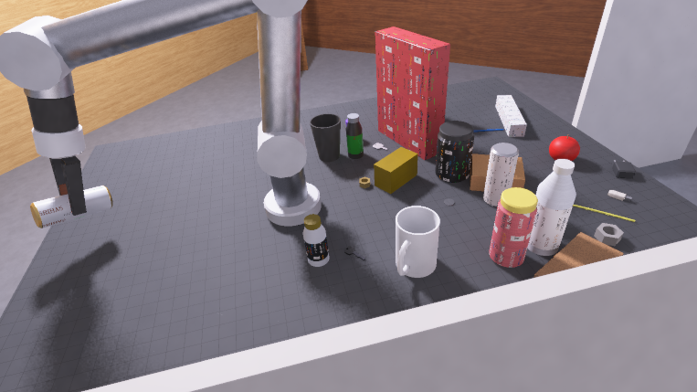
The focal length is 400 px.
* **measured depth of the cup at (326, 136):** 101.3cm
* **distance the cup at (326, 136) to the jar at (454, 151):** 31.7cm
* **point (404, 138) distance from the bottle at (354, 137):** 14.4cm
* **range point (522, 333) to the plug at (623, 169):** 77.9cm
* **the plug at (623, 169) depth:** 91.6cm
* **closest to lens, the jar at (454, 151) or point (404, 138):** the jar at (454, 151)
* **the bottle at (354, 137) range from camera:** 103.2cm
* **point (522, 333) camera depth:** 32.7cm
